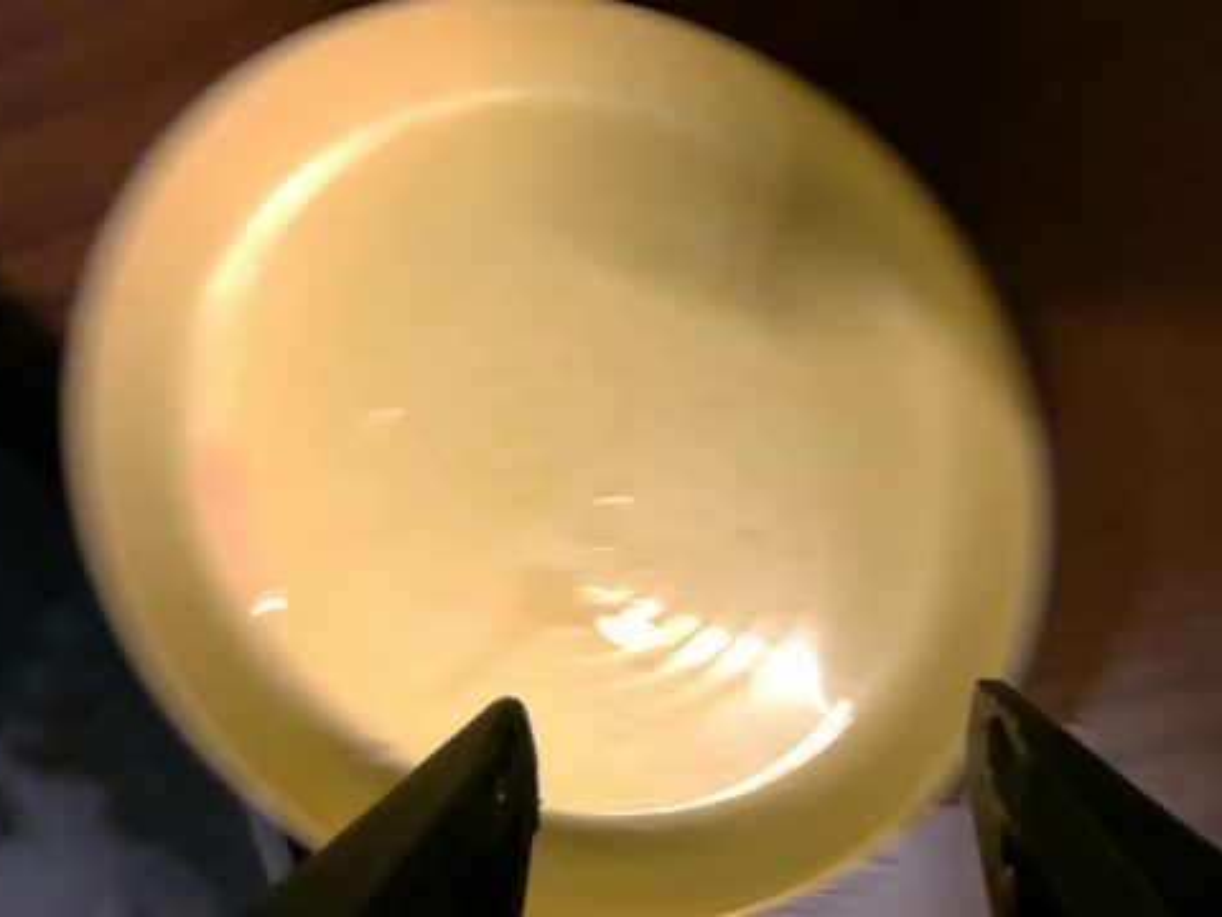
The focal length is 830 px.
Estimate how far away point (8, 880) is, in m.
0.237
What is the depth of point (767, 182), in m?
0.143
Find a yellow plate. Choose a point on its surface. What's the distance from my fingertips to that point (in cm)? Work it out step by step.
Where the fingertips would meet: pixel (726, 758), depth ≈ 9.5 cm
Yellow plate: pixel (551, 431), depth ≈ 16.8 cm
Ahead = object depth - fingertip depth = 16.8 - 9.5 = 7.3 cm
Right of the fingertips ≈ -3.6 cm
Down from the fingertips ≈ -4.0 cm
Straight-line distance = sqrt(ahead^2 + right^2 + down^2) = sqrt(7.3^2 + (-3.6)^2 + (-4.0)^2) = 9.1 cm
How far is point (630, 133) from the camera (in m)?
0.147
